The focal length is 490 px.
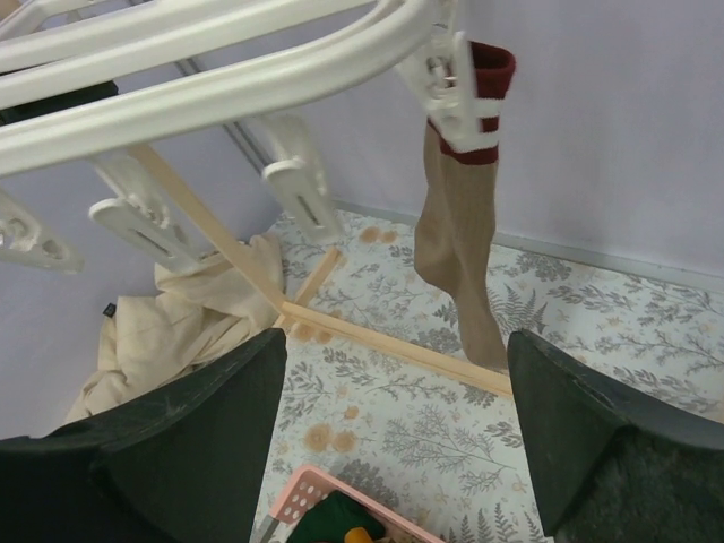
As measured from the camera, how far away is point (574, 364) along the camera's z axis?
105mm

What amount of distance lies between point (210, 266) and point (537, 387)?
846 millimetres

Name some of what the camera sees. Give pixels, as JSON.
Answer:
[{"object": "hanger", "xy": [198, 91]}, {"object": "sock", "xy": [458, 225]}]

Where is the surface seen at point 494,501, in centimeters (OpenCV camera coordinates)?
(14.4, 24.9, 51.4)

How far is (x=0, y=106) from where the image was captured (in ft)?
0.902

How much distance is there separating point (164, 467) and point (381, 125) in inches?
26.89

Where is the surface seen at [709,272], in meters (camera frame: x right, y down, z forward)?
(0.424, 0.001, 0.561)

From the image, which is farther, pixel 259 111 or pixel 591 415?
pixel 259 111

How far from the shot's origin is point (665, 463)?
58mm

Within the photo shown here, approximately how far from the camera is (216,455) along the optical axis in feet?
0.310

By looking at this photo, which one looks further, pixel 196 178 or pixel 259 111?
pixel 196 178

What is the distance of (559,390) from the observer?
9.8 centimetres

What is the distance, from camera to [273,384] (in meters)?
0.134

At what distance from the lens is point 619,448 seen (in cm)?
7.1

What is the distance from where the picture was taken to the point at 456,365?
2.062ft

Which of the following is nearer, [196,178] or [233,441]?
[233,441]

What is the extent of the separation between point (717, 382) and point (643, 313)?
0.363 feet

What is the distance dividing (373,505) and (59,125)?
16.97 inches
